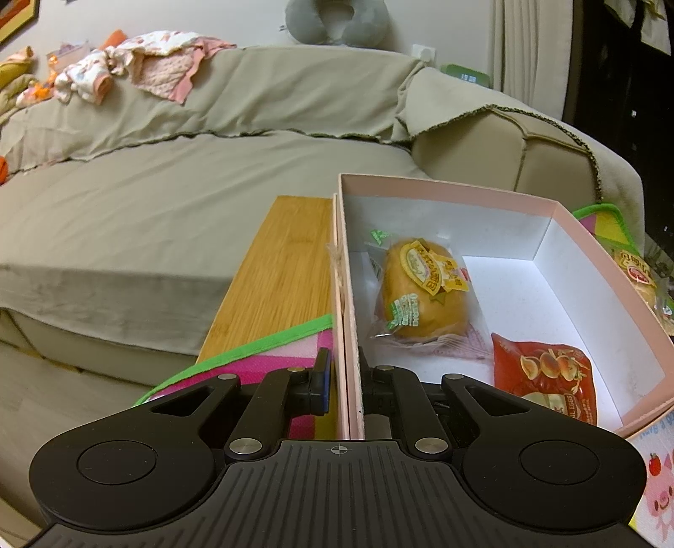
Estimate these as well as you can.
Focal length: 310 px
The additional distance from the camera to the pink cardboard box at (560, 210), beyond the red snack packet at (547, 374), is 6.1 centimetres.
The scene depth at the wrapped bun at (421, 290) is 16.7 centimetres.
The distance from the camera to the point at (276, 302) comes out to 21.6 centimetres.
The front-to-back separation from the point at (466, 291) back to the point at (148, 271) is 19.9 centimetres.
